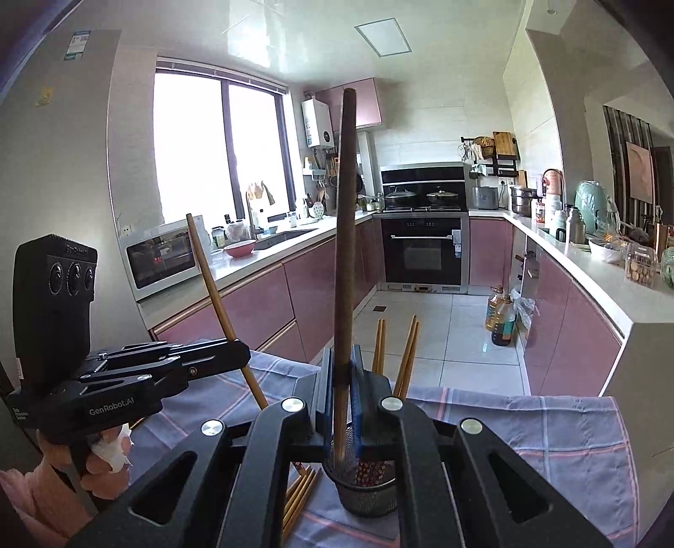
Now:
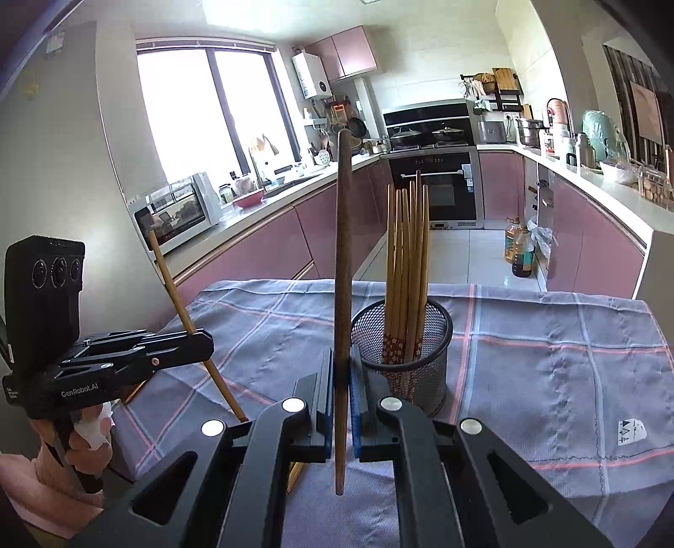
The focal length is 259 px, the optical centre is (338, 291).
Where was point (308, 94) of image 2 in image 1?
[311, 142]
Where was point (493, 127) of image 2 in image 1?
[487, 193]
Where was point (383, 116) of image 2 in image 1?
[381, 173]
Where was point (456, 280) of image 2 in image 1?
[434, 347]
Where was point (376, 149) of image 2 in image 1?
[370, 206]
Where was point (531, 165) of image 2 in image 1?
[520, 235]
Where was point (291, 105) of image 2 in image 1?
[293, 152]
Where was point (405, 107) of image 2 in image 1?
[403, 166]
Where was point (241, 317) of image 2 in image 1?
[223, 388]
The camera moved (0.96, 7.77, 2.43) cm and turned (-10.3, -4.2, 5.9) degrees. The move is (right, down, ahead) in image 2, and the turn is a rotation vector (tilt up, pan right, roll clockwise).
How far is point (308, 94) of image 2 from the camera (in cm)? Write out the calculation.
In image 1: (311, 142)
Lens distortion: too large to triangulate
Estimated depth ≈ 197.9 cm
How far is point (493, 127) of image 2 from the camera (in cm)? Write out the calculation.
In image 1: (487, 193)
Lens distortion: too large to triangulate
Estimated depth ≈ 162.0 cm
